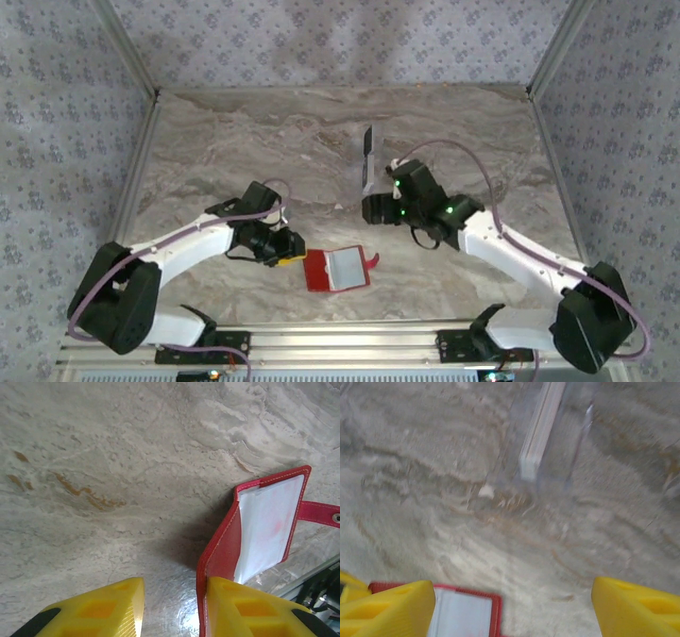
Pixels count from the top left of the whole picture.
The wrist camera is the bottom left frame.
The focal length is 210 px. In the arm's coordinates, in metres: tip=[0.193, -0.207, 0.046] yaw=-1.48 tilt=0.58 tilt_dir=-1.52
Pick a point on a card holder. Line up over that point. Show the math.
Card holder: at (265, 525)
Where the gripper would land: (140, 546)
Gap right in the picture ≈ 0.110 m
Gap up in the picture ≈ -0.019 m (measured parallel to the ground, though from here the point appears above the landing spot)
Picture right, in the arm's axes = (cos(yaw), sin(yaw)) = (cos(-1.48), sin(-1.48)) = (0.091, -0.996)
Picture up, in the arm's axes = (-sin(yaw), cos(yaw)) = (0.996, 0.091)
Move = gap right × picture right + gap up × picture up = 0.110 × (0.091, -0.996) + (-0.019) × (0.996, 0.091) = (-0.009, -0.111) m
Goal = tip + move = (0.193, -0.207) + (-0.009, -0.111) = (0.184, -0.318) m
Distance to move = √((-0.009)² + (-0.111)²) = 0.111 m
Lined up to begin with (within 0.02 m)? 0.111 ≥ 0.02, so no
